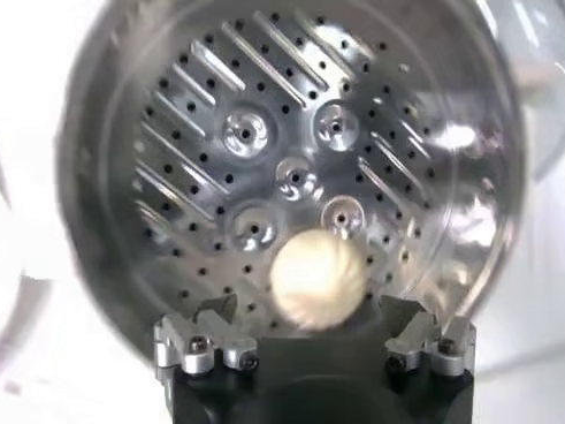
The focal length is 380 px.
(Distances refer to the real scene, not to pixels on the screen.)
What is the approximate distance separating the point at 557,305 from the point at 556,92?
0.33 m

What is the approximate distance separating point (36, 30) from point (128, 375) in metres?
0.40

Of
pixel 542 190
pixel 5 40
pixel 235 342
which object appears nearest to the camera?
pixel 235 342

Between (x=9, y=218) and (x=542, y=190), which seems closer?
(x=9, y=218)

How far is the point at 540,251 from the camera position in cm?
57.2

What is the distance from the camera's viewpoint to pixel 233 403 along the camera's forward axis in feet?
0.43

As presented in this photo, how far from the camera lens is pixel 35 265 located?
413mm

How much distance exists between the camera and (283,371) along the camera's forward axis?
0.15 meters

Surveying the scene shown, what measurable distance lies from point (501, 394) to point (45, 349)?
0.54m

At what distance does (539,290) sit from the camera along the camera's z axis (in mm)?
578

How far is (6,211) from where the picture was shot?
397mm

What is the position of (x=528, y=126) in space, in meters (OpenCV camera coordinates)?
(0.365, -0.127, 0.544)

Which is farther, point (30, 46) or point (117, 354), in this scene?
point (117, 354)

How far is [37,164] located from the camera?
0.41m

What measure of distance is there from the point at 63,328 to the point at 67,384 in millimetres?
68

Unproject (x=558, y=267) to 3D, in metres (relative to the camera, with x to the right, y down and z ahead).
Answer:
(0.439, 0.089, 0.582)

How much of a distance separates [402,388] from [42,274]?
41.4 cm

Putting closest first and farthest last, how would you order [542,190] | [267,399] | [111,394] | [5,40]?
[267,399], [5,40], [111,394], [542,190]

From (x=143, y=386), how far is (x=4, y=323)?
0.550ft

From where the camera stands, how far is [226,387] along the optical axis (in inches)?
5.43

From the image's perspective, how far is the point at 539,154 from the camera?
55.4 centimetres

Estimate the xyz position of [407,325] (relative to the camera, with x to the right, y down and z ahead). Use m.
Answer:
(0.058, 0.052, 0.172)

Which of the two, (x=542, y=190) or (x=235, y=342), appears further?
(x=542, y=190)
